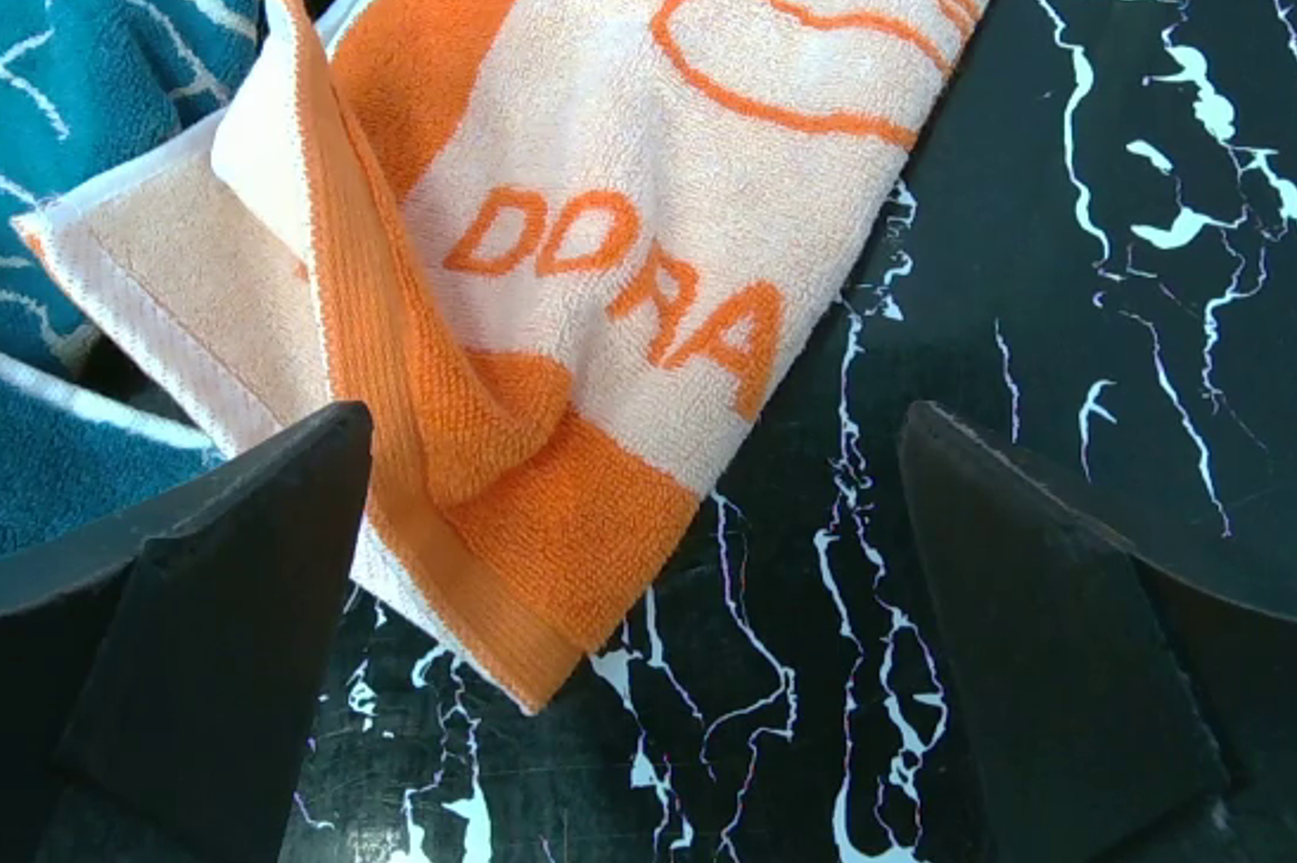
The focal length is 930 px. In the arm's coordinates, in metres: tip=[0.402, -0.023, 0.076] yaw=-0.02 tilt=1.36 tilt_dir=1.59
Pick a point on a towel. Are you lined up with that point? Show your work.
Towel: at (541, 202)
Spot straight below the gripper: (678, 512)
Offset right in the image ≈ -0.032 m
Offset up in the image ≈ 0.076 m
Image right, in the arm's axes = (cos(yaw), sin(yaw)) = (cos(-0.02), sin(-0.02)) = (1.000, -0.020)
Image up, in the arm's axes = (-sin(yaw), cos(yaw)) = (0.020, 1.000)
Move = offset right · image right + offset up · image up = -0.032 · (1.000, -0.020) + 0.076 · (0.020, 1.000) = (-0.030, 0.077) m
New position = tip + move = (0.402, -0.023) + (-0.030, 0.077) = (0.372, 0.054) m
Length of the move = √((-0.030)² + 0.077²) = 0.083 m
Lined up (within 0.02 m)? 0.083 ≥ 0.02, so no
